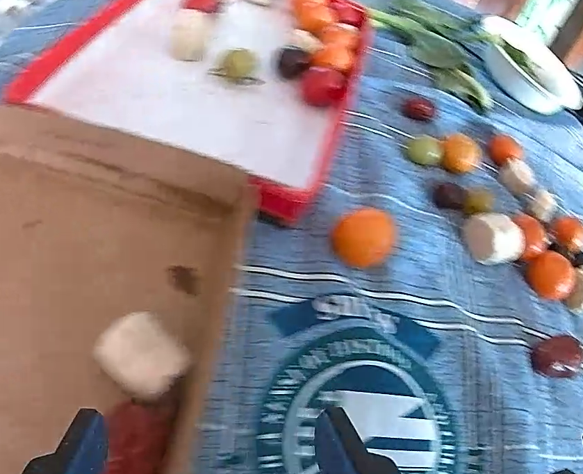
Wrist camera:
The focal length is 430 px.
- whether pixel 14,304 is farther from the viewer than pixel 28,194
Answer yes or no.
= No.
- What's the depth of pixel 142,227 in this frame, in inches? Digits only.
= 8.5
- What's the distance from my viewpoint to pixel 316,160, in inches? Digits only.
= 11.2
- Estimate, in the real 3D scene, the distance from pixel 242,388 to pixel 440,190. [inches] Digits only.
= 7.8
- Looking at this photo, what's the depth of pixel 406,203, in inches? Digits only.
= 11.2
